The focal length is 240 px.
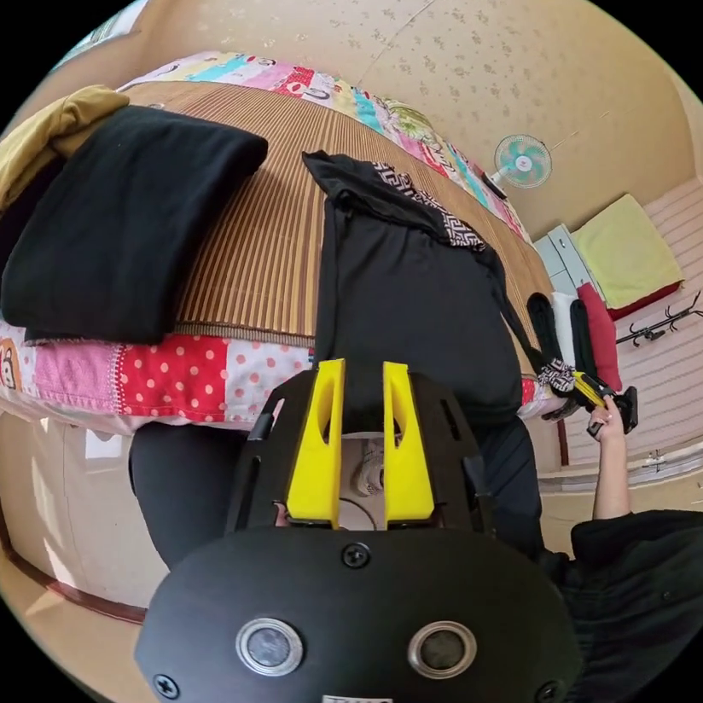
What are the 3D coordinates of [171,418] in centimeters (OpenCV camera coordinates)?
(-18.0, 6.3, 19.7)

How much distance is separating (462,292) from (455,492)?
0.43 meters

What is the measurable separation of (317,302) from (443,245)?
13.55 inches

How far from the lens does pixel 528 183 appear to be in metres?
1.02

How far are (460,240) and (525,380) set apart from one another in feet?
1.17

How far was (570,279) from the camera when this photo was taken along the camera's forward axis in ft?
4.92

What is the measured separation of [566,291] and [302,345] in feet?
7.68

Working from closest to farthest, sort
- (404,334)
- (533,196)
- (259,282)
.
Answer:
(259,282) → (404,334) → (533,196)

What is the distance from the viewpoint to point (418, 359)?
304 mm

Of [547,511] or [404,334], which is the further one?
[547,511]

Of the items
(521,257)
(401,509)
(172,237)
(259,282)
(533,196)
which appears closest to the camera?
(401,509)

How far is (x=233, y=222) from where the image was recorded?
0.25m

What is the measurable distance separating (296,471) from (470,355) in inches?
14.13

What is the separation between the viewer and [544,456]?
5.454ft

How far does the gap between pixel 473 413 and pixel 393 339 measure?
19.9 cm

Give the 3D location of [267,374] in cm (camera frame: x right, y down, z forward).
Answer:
(-8.0, 2.1, 22.1)

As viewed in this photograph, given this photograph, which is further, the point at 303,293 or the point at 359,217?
the point at 359,217

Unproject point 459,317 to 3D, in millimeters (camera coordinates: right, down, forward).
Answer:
(181, -59, 381)

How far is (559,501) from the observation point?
1042 mm

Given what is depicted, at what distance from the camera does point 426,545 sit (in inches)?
1.71

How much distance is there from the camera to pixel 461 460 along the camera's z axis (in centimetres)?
7.1

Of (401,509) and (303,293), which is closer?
(401,509)

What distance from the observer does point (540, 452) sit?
1645 millimetres
